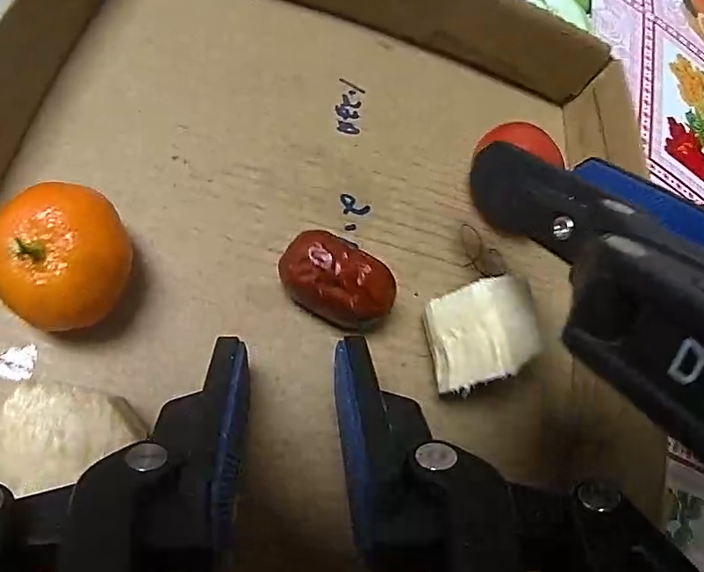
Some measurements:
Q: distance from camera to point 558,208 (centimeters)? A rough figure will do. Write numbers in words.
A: Eleven centimetres.
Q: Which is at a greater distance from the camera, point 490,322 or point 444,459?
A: Point 490,322.
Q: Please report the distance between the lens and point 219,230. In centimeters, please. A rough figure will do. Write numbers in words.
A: Fifteen centimetres.
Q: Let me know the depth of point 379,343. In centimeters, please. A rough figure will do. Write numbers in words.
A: Fifteen centimetres.
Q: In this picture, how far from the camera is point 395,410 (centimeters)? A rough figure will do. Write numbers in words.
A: Ten centimetres.
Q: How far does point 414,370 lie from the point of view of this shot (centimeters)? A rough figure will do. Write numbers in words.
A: Fifteen centimetres.
